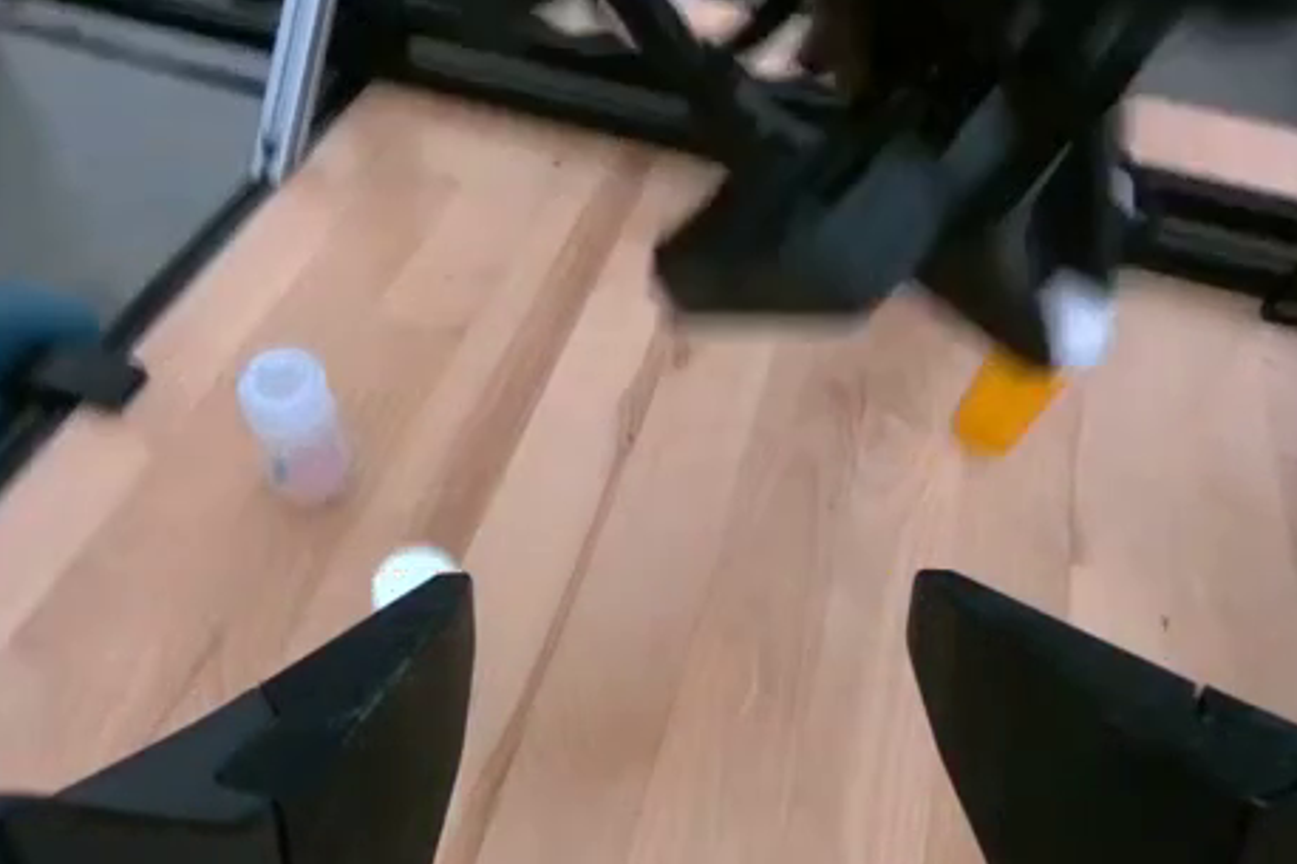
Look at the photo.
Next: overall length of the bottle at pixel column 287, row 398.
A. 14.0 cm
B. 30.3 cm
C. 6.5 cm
C.
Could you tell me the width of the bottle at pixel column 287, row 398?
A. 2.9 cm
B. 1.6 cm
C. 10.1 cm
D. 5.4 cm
A.
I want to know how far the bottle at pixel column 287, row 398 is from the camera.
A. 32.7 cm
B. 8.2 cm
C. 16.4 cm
A.
